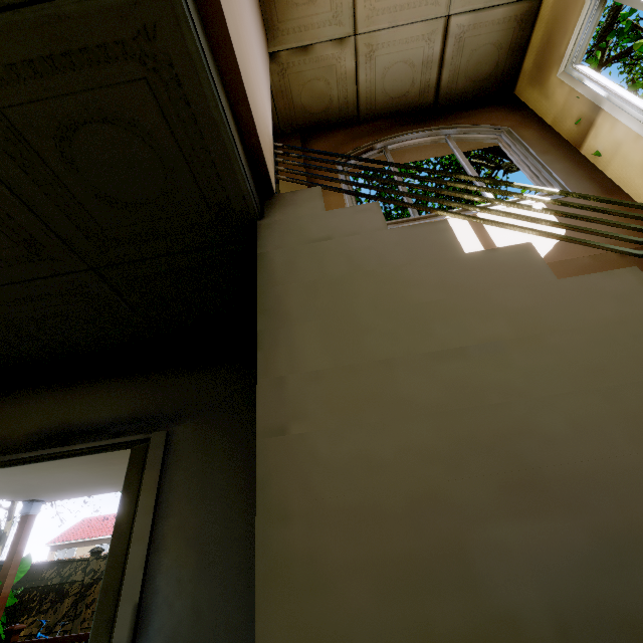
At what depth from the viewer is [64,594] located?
8.99 meters

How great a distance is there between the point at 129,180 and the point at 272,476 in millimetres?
1376

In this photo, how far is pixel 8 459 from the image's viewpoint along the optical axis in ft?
7.03

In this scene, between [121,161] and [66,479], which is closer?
[121,161]

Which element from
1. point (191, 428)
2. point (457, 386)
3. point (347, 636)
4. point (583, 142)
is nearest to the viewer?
point (347, 636)

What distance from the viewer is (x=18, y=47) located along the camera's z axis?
3.40ft

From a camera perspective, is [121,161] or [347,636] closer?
[347,636]

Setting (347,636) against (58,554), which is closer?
(347,636)

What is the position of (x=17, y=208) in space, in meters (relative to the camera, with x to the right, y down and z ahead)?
(-1.39, -0.52, 1.47)

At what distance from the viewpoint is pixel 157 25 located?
103cm

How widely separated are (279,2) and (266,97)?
6.17ft

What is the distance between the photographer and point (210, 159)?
1387mm

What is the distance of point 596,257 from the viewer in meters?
2.47

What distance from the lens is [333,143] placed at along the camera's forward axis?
13.0ft

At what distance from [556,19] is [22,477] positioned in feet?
25.5

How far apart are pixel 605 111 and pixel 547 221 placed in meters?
2.54

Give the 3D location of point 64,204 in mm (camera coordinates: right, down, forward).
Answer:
(-1181, -539, 1479)

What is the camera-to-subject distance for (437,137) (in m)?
3.82

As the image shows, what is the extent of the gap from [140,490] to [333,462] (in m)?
1.60

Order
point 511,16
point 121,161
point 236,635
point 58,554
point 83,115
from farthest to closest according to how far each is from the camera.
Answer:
point 58,554 → point 511,16 → point 236,635 → point 121,161 → point 83,115

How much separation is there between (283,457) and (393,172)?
5.25 ft

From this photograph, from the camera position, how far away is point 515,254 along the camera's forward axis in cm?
131

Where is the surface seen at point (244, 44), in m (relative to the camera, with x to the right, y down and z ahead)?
(-0.37, -1.35, 1.56)
